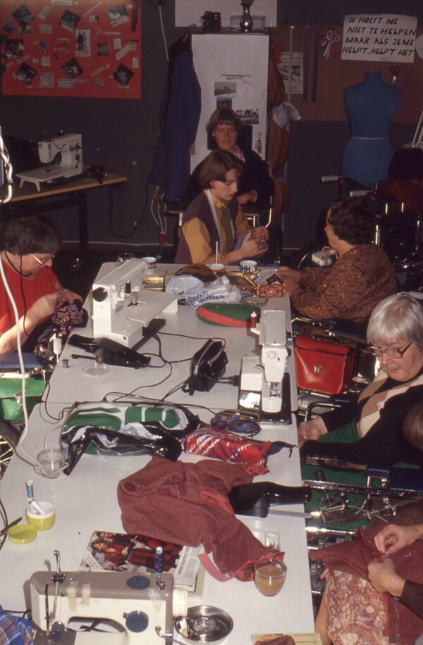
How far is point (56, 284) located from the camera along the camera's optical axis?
3.77 m

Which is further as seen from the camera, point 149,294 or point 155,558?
point 149,294

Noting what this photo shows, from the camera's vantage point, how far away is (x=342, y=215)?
369 centimetres

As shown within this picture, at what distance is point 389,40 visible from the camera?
608 cm

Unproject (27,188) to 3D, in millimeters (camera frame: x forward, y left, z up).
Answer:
(5434, 1339, 979)

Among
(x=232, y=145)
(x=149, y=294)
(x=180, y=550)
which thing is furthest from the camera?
(x=232, y=145)

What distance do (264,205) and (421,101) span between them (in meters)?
1.94

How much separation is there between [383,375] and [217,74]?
3.69 m

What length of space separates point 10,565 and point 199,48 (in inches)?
186

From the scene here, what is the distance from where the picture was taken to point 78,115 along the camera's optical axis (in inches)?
251

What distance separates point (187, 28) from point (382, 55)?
5.29 feet

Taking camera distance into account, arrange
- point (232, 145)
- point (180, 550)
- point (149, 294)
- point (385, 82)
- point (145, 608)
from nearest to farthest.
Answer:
point (145, 608) → point (180, 550) → point (149, 294) → point (232, 145) → point (385, 82)

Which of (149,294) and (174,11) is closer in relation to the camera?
(149,294)

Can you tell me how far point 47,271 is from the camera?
3676 millimetres

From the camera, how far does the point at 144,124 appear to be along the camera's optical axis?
6.36 meters

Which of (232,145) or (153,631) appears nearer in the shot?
(153,631)

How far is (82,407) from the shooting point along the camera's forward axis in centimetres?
248

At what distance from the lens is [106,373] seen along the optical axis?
9.51 feet

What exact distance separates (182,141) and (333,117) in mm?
1457

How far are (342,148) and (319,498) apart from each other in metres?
4.45

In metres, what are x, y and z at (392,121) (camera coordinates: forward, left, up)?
(6.26, -1.52, 1.69)

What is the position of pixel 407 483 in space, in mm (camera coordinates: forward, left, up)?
(2289, -603, -495)

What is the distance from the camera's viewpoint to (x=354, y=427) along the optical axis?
111 inches
